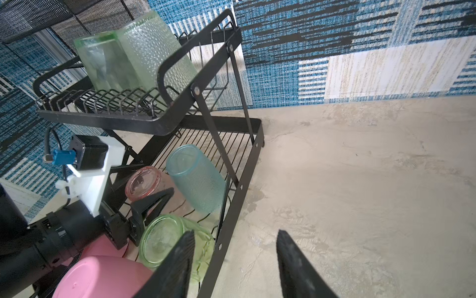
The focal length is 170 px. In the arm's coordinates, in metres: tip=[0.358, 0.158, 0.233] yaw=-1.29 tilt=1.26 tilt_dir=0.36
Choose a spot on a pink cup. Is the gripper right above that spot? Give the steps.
Pink cup: pixel (103, 276)
Spot straight below the gripper: (274, 292)
Offset right in the image ≈ -0.189 m
Offset up in the image ≈ 0.011 m
Image right, in the arm's axes = (cos(yaw), sin(yaw)) = (cos(-1.29), sin(-1.29)) = (0.277, -0.961)
Image up, in the arm's axes = (-sin(yaw), cos(yaw)) = (0.961, 0.277)
Move = offset right * image right + offset up * image up = -0.189 * (0.277, -0.961) + 0.011 * (0.961, 0.277) = (-0.042, 0.185) m
New position = tip + move = (0.358, 0.158) + (-0.042, 0.185) = (0.316, 0.343) m
Distance to move = sqrt((-0.042)^2 + 0.185^2) = 0.190 m
Lined up (within 0.02 m)? 0.190 >= 0.02, so no
